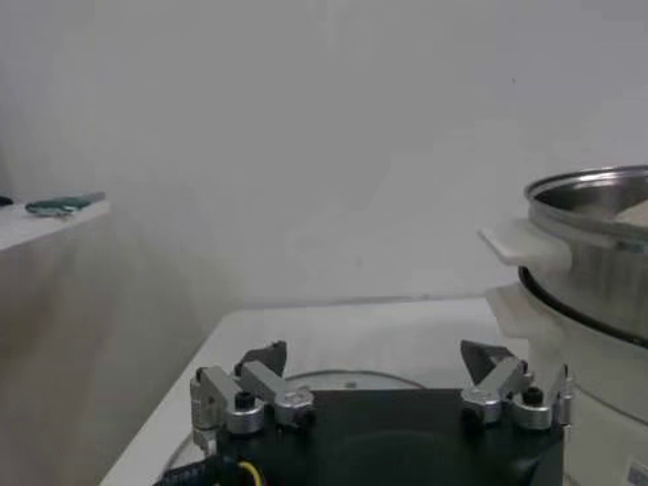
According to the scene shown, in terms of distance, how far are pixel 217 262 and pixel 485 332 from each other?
0.43 metres

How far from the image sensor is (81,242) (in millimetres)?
735

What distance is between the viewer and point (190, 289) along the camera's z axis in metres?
0.74

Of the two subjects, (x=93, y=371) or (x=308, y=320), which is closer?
(x=308, y=320)

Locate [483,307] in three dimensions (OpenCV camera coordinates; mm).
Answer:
(244, 97, 645)

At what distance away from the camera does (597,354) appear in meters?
0.28

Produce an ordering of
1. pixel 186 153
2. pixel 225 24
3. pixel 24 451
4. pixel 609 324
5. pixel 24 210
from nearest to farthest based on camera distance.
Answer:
pixel 609 324 < pixel 24 210 < pixel 225 24 < pixel 186 153 < pixel 24 451

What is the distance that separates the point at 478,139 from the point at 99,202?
529 millimetres

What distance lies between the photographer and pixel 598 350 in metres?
0.27

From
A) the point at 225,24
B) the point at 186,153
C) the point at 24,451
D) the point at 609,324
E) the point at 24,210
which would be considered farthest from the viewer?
the point at 24,451

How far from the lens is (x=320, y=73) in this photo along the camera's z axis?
62.1cm

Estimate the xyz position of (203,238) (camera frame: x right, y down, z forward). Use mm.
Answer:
(-192, -7, 712)

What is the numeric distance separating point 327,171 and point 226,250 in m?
0.21

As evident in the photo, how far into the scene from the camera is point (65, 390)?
82.0 cm

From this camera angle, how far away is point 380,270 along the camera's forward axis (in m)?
0.69

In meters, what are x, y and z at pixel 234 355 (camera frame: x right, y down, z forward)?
(-0.120, 0.152, 0.591)

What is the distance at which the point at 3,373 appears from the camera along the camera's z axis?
819 millimetres

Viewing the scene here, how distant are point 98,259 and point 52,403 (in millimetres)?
313

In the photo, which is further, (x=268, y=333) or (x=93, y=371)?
(x=93, y=371)

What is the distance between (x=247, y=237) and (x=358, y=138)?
23.4cm

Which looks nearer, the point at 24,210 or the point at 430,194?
the point at 24,210

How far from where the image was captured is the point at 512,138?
0.61m

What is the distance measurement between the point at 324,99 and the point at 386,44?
115 mm
